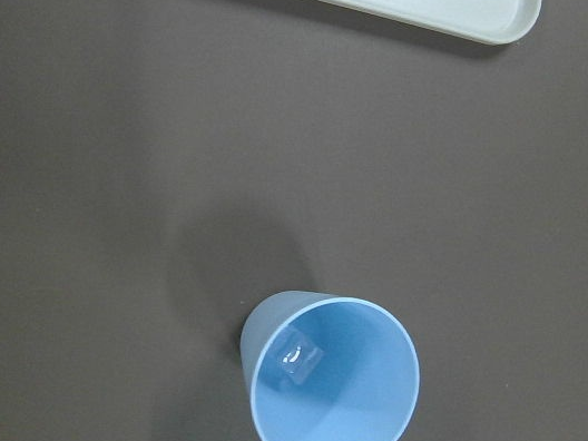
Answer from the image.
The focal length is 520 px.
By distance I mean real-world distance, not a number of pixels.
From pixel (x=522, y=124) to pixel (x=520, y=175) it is 3 centimetres.
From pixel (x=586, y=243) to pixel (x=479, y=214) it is 9 centimetres.
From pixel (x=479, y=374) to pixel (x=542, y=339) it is 5 centimetres.
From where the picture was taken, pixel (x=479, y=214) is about 33 centimetres away.
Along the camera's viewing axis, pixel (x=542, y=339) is 35 centimetres out.
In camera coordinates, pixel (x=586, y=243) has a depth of 36 centimetres.
